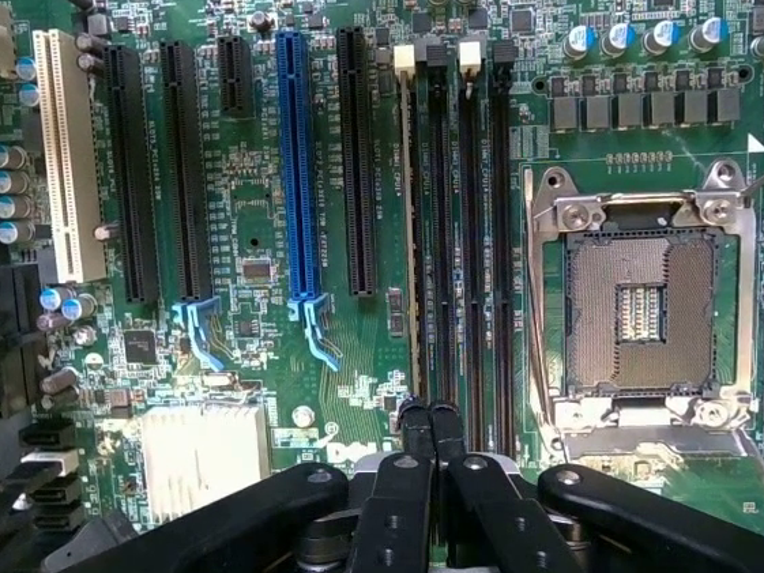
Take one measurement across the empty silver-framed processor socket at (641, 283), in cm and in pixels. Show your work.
True size ≈ 8.1 cm
Opposite edges: (640, 194), (644, 426)
Size in pixels = sqrt((644 - 640)^2 + (426 - 194)^2) = 232 px
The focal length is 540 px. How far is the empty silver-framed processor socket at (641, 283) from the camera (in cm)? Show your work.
Depth = focal length * true size / size in pixels = 540 * 8.1 / 232 = 18.9 cm
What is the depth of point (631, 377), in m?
0.187
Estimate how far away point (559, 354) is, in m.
0.188
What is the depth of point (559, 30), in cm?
17.9
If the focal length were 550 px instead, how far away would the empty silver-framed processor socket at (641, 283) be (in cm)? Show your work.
Depth = focal length * true size / size in pixels = 550 * 8.1 / 232 = 19.2 cm
